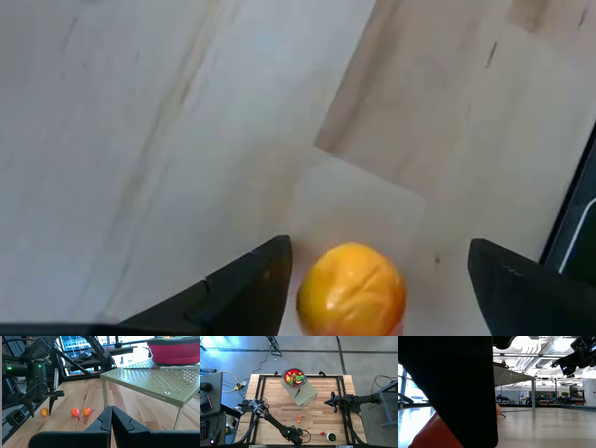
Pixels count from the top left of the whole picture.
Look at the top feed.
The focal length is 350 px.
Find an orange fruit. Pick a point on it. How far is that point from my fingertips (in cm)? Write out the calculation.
Where the fingertips would meet: pixel (378, 257), depth ≈ 11.0 cm
Orange fruit: pixel (352, 300), depth ≈ 8.9 cm
Ahead = object depth − fingertip depth = 8.9 − 11.0 = -2.1 cm
Right of the fingertips ≈ -0.9 cm
Down from the fingertips ≈ 0.7 cm
Straight-line distance = √(ahead² + right² + down²) = √((-2.1)² + (-0.9)² + 0.7²) = 2.4 cm
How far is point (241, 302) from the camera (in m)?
0.070
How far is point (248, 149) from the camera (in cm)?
10.2
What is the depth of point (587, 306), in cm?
6.4
